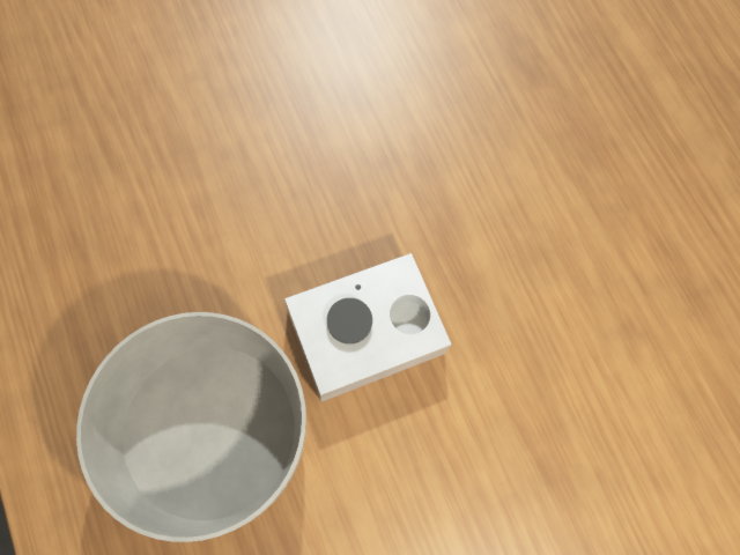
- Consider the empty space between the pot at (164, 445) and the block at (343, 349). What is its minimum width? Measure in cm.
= 1.6
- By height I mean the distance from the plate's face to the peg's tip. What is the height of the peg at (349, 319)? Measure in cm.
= 0.8
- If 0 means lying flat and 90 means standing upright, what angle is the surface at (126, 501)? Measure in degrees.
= 82
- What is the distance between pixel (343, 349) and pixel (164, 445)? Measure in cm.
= 19.2
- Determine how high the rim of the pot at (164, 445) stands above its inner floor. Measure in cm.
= 8.0
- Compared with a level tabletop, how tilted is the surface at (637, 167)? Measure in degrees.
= 0
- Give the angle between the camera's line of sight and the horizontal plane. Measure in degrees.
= 71
